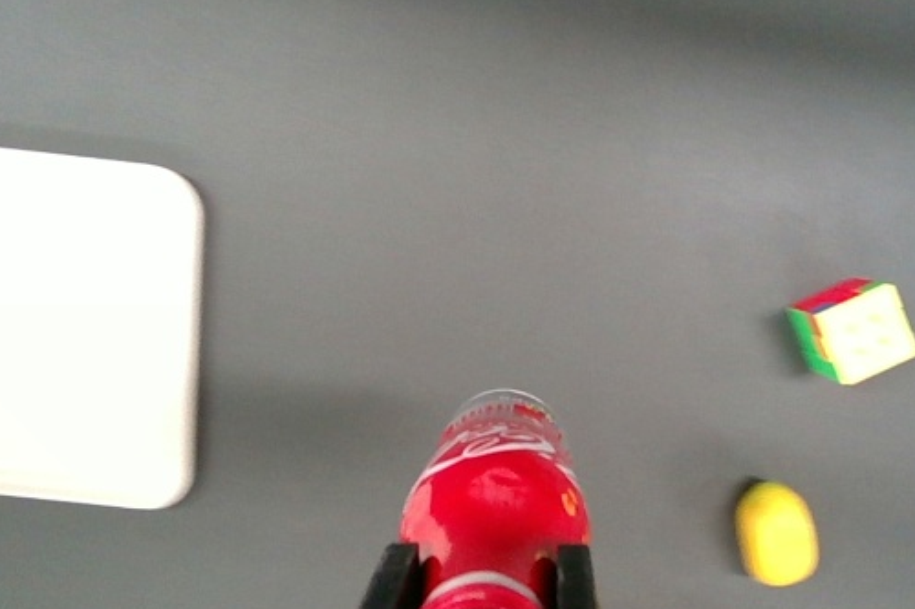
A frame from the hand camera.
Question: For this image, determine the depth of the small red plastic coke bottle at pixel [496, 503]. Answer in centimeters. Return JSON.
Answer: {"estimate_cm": 16.2}

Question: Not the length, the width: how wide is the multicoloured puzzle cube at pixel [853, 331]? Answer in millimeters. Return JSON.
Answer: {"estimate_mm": 73}

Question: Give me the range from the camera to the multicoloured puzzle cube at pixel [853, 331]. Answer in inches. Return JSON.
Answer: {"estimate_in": 19.4}

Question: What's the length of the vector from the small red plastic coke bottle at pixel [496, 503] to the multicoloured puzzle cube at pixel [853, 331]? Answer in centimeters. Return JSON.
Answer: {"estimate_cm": 41.0}

